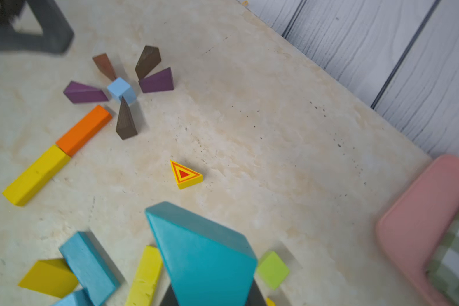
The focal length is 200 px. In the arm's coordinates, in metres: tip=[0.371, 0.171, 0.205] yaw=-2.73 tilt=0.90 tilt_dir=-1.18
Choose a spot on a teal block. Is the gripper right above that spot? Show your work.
Teal block: pixel (211, 243)
Spot straight below the gripper: (211, 256)
Gap right in the image ≈ -0.003 m
Gap up in the image ≈ 0.008 m
Image right, in the arm's axes = (cos(yaw), sin(yaw)) = (cos(-2.73), sin(-2.73)) = (-0.916, -0.400)
Image up, in the arm's axes = (-sin(yaw), cos(yaw)) = (0.400, -0.916)
Move = gap right × image right + gap up × image up = -0.003 × (-0.916, -0.400) + 0.008 × (0.400, -0.916) = (0.006, -0.006) m
New position = tip + move = (0.371, 0.171) + (0.006, -0.006) = (0.377, 0.165) m
Distance to move = √(0.006² + (-0.006)²) = 0.008 m
Lined up (within 0.02 m)? 0.008 < 0.02, so yes
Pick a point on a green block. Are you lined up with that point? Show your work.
Green block: pixel (273, 271)
Spot straight below the gripper: (211, 256)
Gap right in the image ≈ 0.075 m
Gap up in the image ≈ -0.014 m
Image right, in the arm's axes = (cos(yaw), sin(yaw)) = (cos(-2.73), sin(-2.73)) = (-0.916, -0.400)
Image up, in the arm's axes = (-sin(yaw), cos(yaw)) = (0.400, -0.916)
Move = gap right × image right + gap up × image up = 0.075 × (-0.916, -0.400) + (-0.014) × (0.400, -0.916) = (-0.074, -0.017) m
New position = tip + move = (0.371, 0.171) + (-0.074, -0.017) = (0.297, 0.154) m
Distance to move = √((-0.074)² + (-0.017)²) = 0.076 m
Lined up (within 0.02 m)? 0.076 ≥ 0.02, so no
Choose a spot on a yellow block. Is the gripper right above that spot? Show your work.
Yellow block: pixel (32, 180)
Spot straight below the gripper: (211, 256)
Gap right in the image ≈ -0.267 m
Gap up in the image ≈ 0.091 m
Image right, in the arm's axes = (cos(yaw), sin(yaw)) = (cos(-2.73), sin(-2.73)) = (-0.916, -0.400)
Image up, in the arm's axes = (-sin(yaw), cos(yaw)) = (0.400, -0.916)
Move = gap right × image right + gap up × image up = -0.267 × (-0.916, -0.400) + 0.091 × (0.400, -0.916) = (0.281, 0.023) m
New position = tip + move = (0.371, 0.171) + (0.281, 0.023) = (0.652, 0.194) m
Distance to move = √(0.281² + 0.023²) = 0.282 m
Lined up (within 0.02 m)? 0.282 ≥ 0.02, so no
